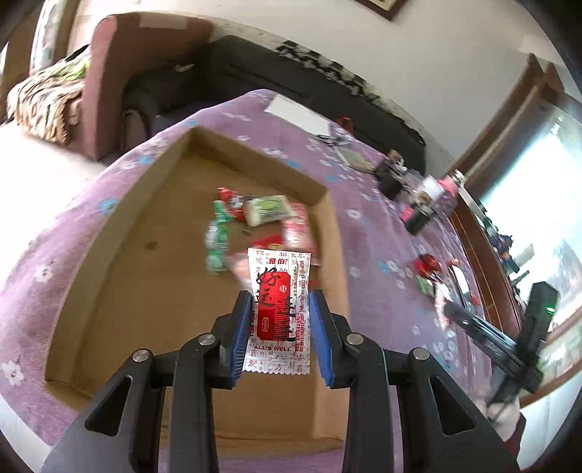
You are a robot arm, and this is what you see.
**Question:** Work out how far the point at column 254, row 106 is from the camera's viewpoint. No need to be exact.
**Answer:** Its depth is about 18 inches.

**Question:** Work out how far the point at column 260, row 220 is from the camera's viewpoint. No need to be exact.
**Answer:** Its depth is about 9 inches.

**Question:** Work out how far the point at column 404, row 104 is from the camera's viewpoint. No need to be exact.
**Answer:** Its depth is about 52 inches.

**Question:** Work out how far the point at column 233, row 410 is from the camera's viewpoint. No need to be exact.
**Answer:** Its depth is about 5 inches.

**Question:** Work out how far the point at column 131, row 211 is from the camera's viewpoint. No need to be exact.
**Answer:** Its depth is about 6 inches.

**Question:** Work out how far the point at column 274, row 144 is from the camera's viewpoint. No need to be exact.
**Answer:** Its depth is about 15 inches.

